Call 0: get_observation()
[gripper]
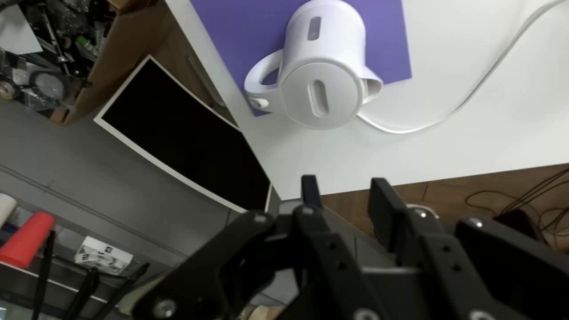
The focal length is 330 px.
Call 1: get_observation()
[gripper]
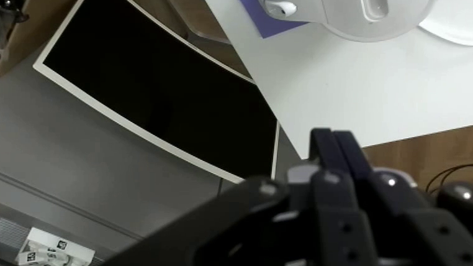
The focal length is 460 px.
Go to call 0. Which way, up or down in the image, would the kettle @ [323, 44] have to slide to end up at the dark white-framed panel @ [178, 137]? down
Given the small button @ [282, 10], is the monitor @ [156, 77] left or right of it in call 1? left
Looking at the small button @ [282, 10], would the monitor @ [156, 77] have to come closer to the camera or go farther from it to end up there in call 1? closer
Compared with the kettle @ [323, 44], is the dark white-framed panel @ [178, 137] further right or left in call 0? left
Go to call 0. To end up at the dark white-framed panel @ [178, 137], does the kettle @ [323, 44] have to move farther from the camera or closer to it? farther
